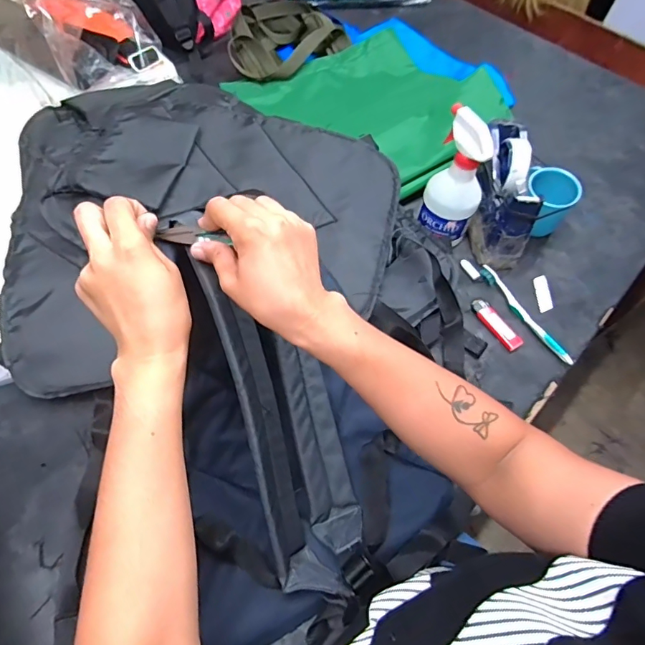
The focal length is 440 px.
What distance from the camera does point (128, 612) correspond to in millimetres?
263

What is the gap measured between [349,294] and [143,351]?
0.293 meters

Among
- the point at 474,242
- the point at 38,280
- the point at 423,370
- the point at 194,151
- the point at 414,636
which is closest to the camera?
the point at 414,636

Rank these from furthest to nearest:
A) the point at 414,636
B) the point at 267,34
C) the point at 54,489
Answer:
the point at 267,34 > the point at 54,489 > the point at 414,636

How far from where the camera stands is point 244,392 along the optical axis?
377 millimetres

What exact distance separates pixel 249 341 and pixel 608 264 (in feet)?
1.961

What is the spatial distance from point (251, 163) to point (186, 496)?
455 millimetres

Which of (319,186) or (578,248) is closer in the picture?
(319,186)

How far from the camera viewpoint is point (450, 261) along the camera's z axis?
626 millimetres

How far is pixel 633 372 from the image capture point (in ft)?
4.961

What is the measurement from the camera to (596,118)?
0.870 m

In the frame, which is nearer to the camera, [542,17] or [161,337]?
[161,337]

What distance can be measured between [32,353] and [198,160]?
1.044 feet

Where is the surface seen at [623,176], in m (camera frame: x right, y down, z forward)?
(0.554, -0.269, 0.811)

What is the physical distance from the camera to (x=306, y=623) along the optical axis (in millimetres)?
418

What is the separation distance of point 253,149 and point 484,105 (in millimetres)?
402

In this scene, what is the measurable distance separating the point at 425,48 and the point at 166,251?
84.6 cm

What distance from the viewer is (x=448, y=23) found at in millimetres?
1060

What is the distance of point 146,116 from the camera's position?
618 millimetres

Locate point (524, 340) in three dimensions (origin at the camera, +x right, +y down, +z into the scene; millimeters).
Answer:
(276, 25, 603)

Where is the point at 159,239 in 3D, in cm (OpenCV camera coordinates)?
(-13.2, -6.7, 35.6)

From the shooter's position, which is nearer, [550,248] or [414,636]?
[414,636]

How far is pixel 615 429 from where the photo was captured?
1.414m
